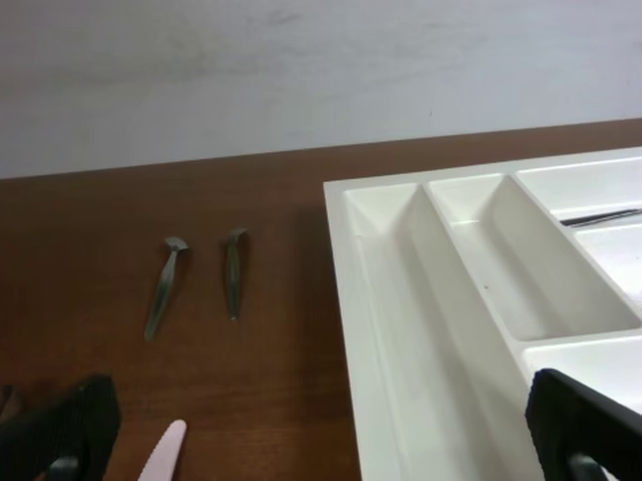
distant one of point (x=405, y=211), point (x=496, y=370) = Point (x=405, y=211)
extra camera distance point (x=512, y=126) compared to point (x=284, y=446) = 34.7 cm
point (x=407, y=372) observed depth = 30.0 cm
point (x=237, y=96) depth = 57.6 cm
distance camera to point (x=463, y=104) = 58.6 cm
